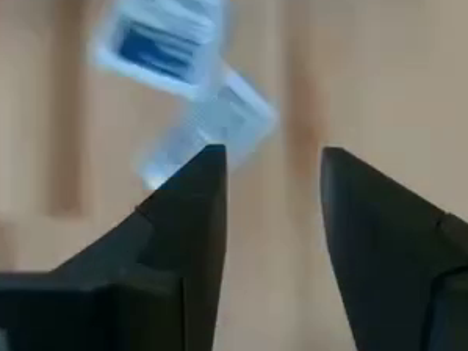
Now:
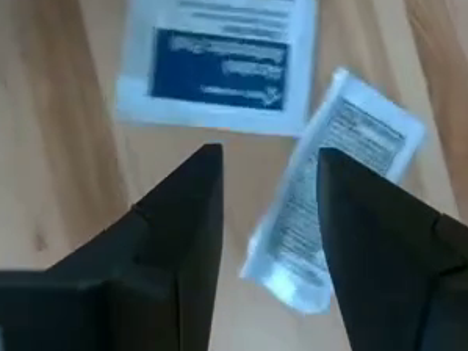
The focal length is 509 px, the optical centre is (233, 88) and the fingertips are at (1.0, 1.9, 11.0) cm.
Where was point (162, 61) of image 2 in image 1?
[127, 39]
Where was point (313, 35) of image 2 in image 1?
[219, 43]
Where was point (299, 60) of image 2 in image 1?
[206, 55]
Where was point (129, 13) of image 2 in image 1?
[113, 6]
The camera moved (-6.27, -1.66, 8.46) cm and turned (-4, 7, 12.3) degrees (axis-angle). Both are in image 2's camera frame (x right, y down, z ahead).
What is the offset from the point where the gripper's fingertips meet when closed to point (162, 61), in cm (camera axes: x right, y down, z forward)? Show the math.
Match in image 1: (127, 39)
Lens distortion: small
Corrected for the turn = (127, 39) rotated by (4, -7, -12.3) degrees = (47, 32)
Shift in x = 47 - 162 = -115 px
Pixels from centre = 47 - 233 = -186 px
Depth = (focal length * move right - pixels from centre * move ahead) / shift = (509 * (-6.27) - (-186) * 8.46) / (-115) = (-3191.43 - (-1573.56)) / (-115) = -1617.87 / (-115) = 14.1 cm
Right of the camera = (x - centre x) * depth / focal length = (162 - 233) * 14.1 / 509 = -2.0 cm
Down from the camera = (y - centre y) * depth / focal length = (61 - 88) * 14.1 / 509 = -0.7 cm
From the fingertips = (right, down, depth) - fingertips = (-2.0, -0.7, 14.1) - (1.0, 1.9, 11.0) = (-3.0, -2.6, 3.1) cm
Would the fingertips close on that exact spot? no
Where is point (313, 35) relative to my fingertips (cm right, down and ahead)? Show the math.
Match in image 1: (219, 43)
Lens distortion: small
Corrected for the turn = (219, 43) rotated by (4, -7, -12.3) degrees = (143, 17)
Shift in x = 143 - 313 = -170 px
Pixels from centre = 143 - 233 = -90 px
Depth = (focal length * move right - pixels from centre * move ahead) / shift = (509 * (-6.27) - (-90) * 8.46) / (-170) = (-3191.43 - (-761.4)) / (-170) = -2430.03 / (-170) = 14.3 cm
Right of the camera = (x - centre x) * depth / focal length = (313 - 233) * 14.3 / 509 = 2.2 cm
Down from the camera = (y - centre y) * depth / focal length = (35 - 88) * 14.3 / 509 = -1.5 cm
From the fingertips = (right, down, depth) - fingertips = (2.2, -1.5, 14.3) - (1.0, 1.9, 11.0) = (1.2, -3.4, 3.3) cm
Would the fingertips close on that exact spot? no
